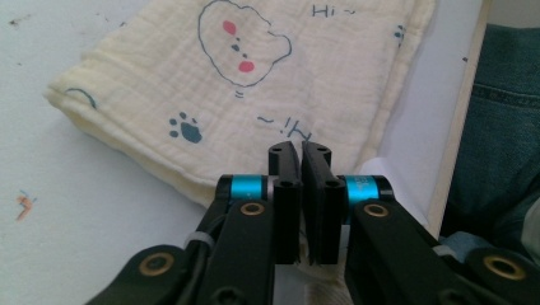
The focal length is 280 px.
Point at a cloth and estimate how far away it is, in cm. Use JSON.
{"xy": [255, 95], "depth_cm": 13.0}
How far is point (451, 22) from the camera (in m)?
0.176
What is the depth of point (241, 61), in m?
0.142
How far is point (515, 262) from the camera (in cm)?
5.5
